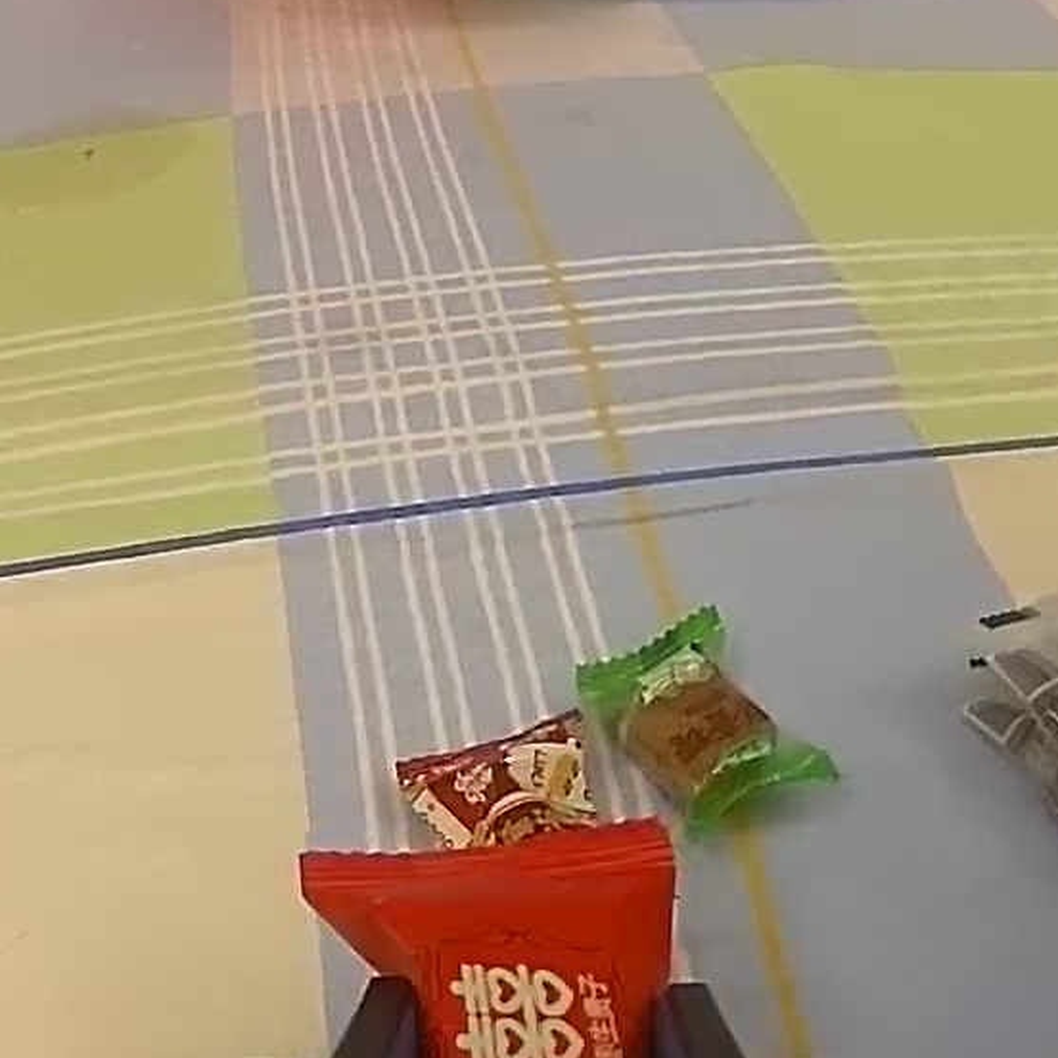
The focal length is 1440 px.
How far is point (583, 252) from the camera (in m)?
0.363
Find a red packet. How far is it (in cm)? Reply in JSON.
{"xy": [516, 1007], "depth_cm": 14.8}
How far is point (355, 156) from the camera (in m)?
0.391
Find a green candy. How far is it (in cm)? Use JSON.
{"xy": [702, 719], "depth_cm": 25.7}
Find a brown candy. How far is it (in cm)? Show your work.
Position in the image: (497, 781)
Edges: (409, 813), (585, 766)
Size in the image = √((585 − 409)² + (813 − 766)²) = 182 px
Actual size ≈ 3.2 cm
Depth = focal length × actual size ÷ size in the image = 1440 × 3.2 ÷ 182 = 25.3 cm
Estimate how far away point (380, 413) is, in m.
0.324
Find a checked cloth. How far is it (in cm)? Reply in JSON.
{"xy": [8, 374], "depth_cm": 33.4}
